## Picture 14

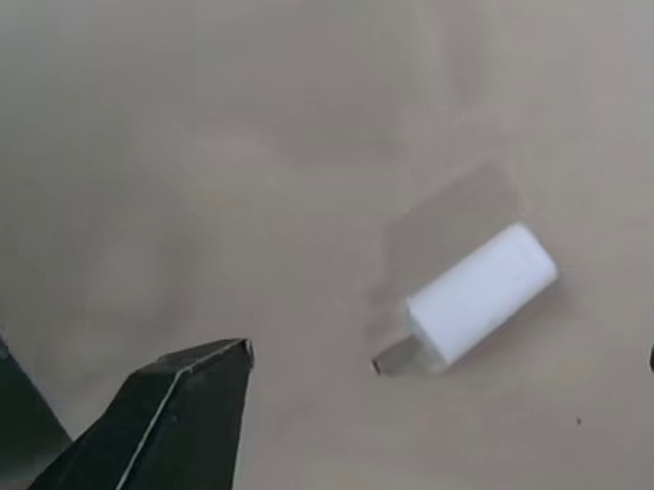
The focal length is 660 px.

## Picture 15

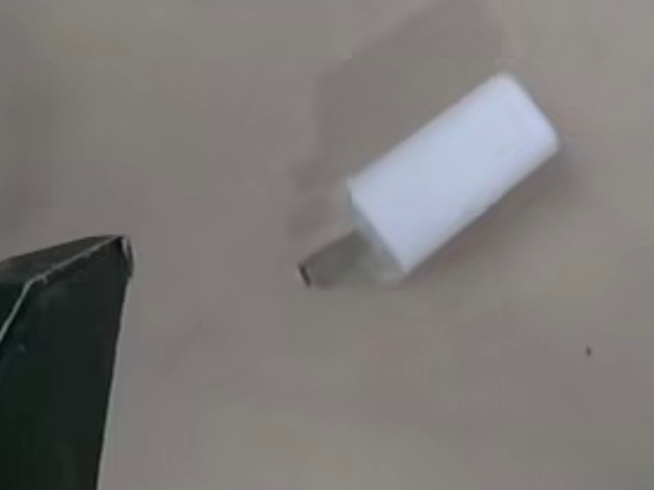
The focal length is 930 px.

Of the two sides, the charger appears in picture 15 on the right.
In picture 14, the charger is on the right.
